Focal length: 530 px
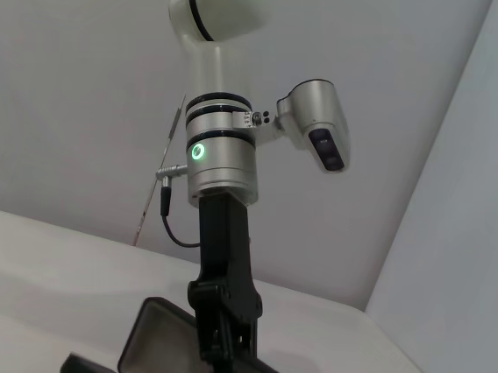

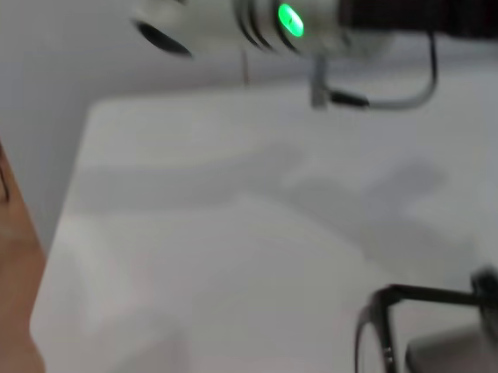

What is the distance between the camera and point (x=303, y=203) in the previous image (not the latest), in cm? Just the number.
77.2
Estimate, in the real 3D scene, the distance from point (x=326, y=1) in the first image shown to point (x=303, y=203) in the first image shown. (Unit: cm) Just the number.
27.9
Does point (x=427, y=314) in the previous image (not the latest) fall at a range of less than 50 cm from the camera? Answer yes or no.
No
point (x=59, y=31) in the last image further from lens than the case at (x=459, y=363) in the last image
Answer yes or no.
Yes
